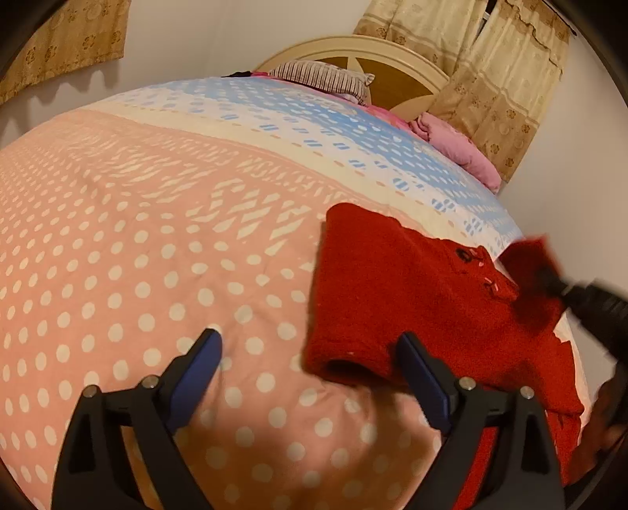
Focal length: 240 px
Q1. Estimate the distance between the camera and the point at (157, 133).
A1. Approximately 24.4 cm.

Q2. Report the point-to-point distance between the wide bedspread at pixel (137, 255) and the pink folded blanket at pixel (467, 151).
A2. Approximately 140.9 cm.

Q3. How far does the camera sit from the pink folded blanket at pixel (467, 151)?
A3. Approximately 95.4 cm.

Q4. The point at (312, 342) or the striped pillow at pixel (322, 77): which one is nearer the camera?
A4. The point at (312, 342).

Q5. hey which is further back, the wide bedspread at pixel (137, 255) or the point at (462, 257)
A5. The point at (462, 257).

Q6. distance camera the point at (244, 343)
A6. Approximately 11.3 cm.

